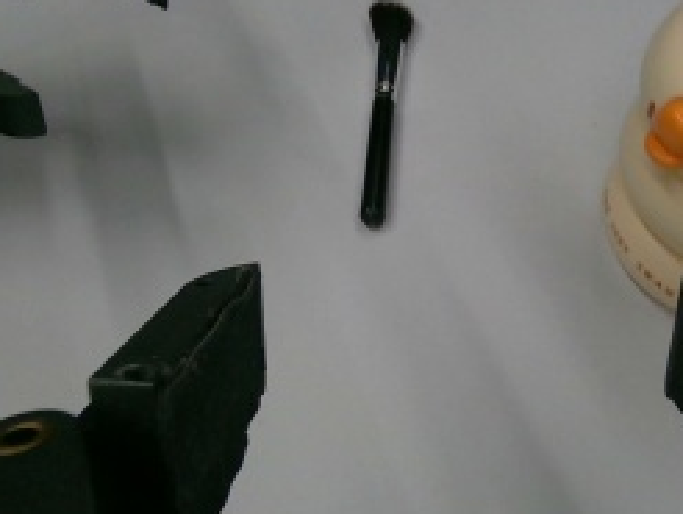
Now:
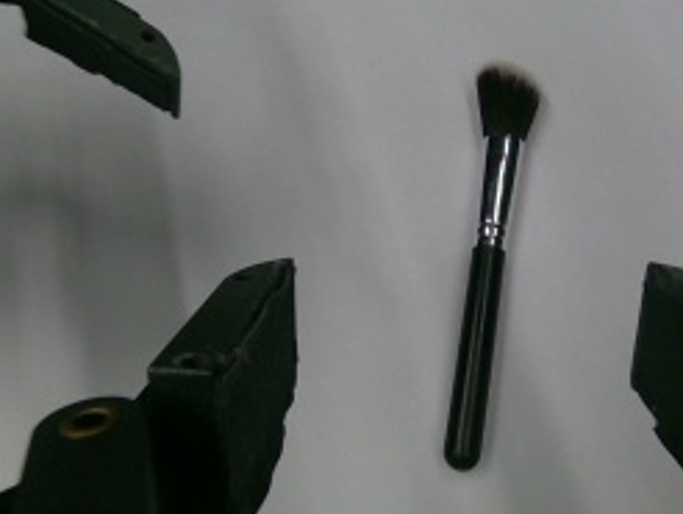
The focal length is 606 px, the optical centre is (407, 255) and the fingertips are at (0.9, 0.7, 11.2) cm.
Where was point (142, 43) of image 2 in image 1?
out of view
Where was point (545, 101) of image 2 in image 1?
[418, 21]
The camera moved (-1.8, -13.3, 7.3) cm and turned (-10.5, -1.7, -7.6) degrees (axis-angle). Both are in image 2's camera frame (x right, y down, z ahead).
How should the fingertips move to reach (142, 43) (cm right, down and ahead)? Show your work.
Same point in image 1: out of view, so can't triangulate
Depth by eye ≈ 14.4 cm
Right of the camera = (x - centre x) · depth / focal length = (142 - 407) · 14.4 / 606 = -6.3 cm
Down from the camera = (y - centre y) · depth / focal length = (43 - 255) · 14.4 / 606 = -5.0 cm
Offset = (right, down, depth) - fingertips = (-6.3, -5.0, 14.4) - (0.9, 0.7, 11.2) = (-7.2, -5.7, 3.2) cm
Is that point where the fingertips would close? no
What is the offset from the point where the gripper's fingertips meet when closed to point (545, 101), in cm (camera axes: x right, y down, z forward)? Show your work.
Same point in image 1: (418, 21)
Lens distortion: small
With the camera's turn undone = (418, 21) rotated by (10.5, 1.7, 7.6) degrees = (480, -113)
Parallax in y = -113 - 101 = -214 px
Pixels from centre = -113 - 255 = -368 px
Depth = (focal length · move down - pixels from centre · move ahead) / parallax = (606 · (-13.3) - (-368) · 7.3) / (-214) = (-8059.8 - (-2686.4)) / (-214) = -5373.4 / (-214) = 25.1 cm
Right of the camera = (x - centre x) · depth / focal length = (545 - 407) · 25.1 / 606 = 5.7 cm
Down from the camera = (y - centre y) · depth / focal length = (101 - 255) · 25.1 / 606 = -6.4 cm
Offset = (right, down, depth) - fingertips = (5.7, -6.4, 25.1) - (0.9, 0.7, 11.2) = (4.8, -7.1, 13.9) cm
Is that point where the fingertips would close? no
